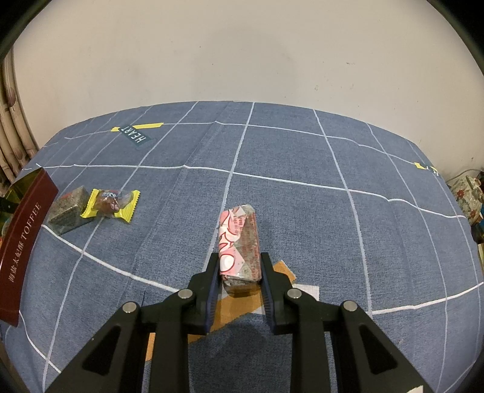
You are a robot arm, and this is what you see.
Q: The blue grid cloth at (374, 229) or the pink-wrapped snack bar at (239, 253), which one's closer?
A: The pink-wrapped snack bar.
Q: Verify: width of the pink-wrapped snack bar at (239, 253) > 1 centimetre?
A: Yes.
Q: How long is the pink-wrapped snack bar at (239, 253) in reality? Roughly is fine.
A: About 6 centimetres.
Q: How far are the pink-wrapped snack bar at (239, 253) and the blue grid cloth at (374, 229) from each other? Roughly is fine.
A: About 13 centimetres.
